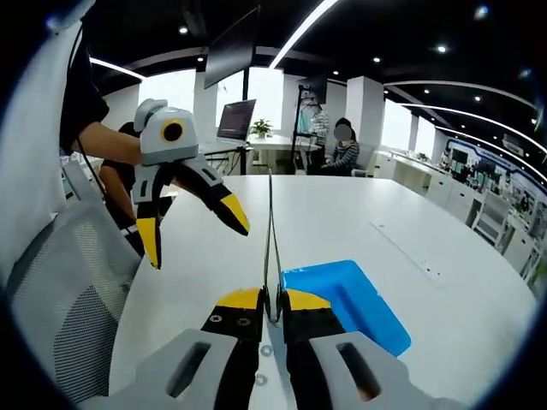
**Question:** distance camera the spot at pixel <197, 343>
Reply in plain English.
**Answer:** Measured from the camera, the spot at pixel <197, 343> is 4.8 cm away.

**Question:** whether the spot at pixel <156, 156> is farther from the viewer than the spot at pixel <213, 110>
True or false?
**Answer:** False

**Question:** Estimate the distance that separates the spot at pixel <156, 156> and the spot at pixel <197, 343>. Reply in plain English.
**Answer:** The spot at pixel <156, 156> and the spot at pixel <197, 343> sit about 19.9 cm from each other.

